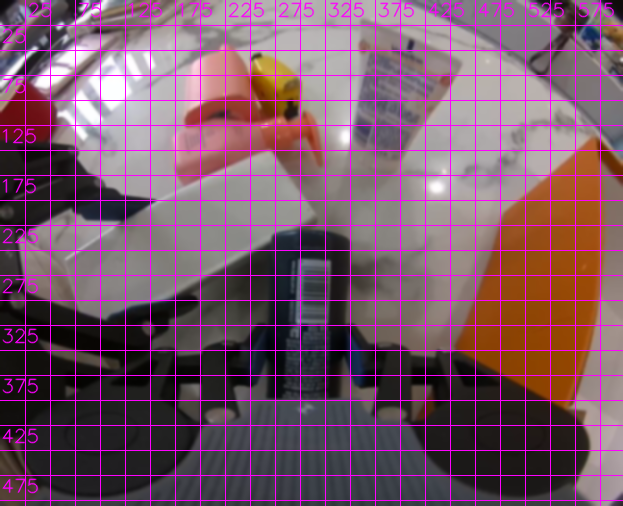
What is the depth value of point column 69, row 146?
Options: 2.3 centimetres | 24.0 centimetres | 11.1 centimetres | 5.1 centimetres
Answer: 11.1 centimetres
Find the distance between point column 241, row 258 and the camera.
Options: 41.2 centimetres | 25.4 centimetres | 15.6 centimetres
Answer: 15.6 centimetres
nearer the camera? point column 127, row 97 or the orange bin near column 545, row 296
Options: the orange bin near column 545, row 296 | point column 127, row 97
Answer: the orange bin near column 545, row 296
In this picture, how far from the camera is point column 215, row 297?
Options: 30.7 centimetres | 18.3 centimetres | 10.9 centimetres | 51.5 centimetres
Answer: 18.3 centimetres
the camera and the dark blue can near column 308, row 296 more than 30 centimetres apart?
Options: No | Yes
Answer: No
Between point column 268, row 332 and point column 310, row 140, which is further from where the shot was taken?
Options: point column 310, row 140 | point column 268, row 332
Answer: point column 310, row 140
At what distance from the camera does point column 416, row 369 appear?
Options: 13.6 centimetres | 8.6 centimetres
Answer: 8.6 centimetres
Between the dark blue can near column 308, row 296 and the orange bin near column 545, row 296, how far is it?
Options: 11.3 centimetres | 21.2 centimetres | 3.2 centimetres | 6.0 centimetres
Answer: 11.3 centimetres
